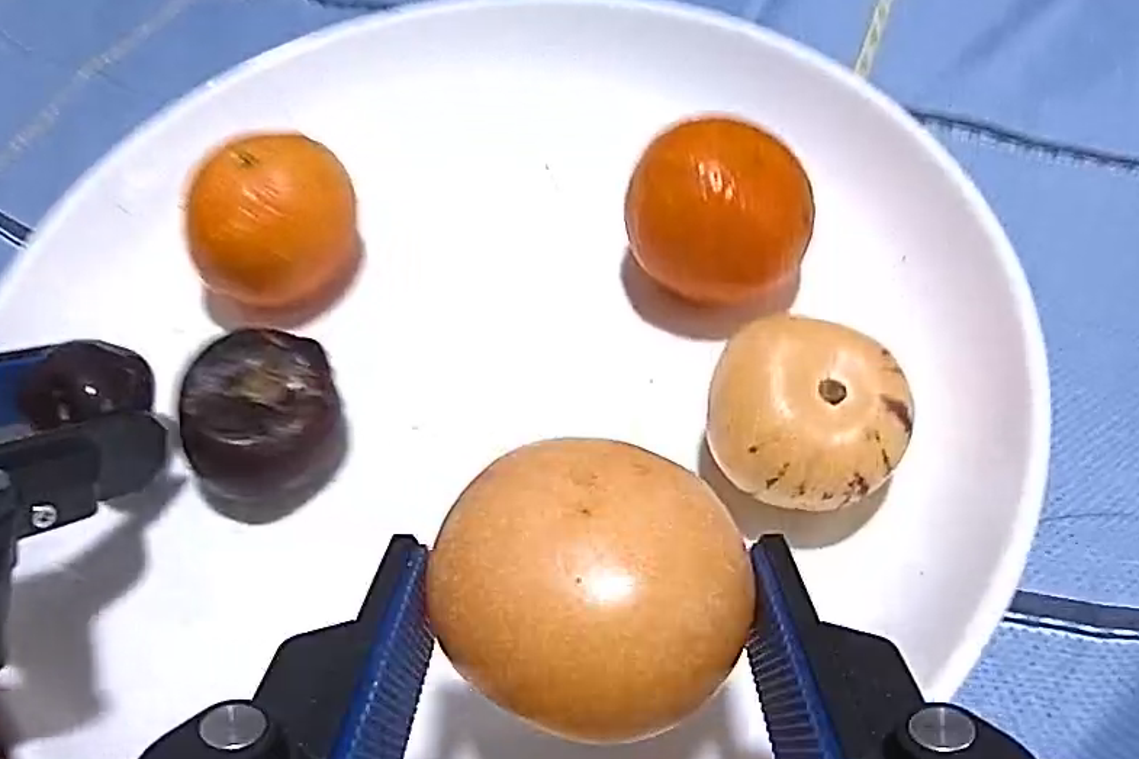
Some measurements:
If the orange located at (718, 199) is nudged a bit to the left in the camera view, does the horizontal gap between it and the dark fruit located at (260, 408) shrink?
yes

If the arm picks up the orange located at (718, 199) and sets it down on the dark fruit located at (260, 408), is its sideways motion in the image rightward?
no

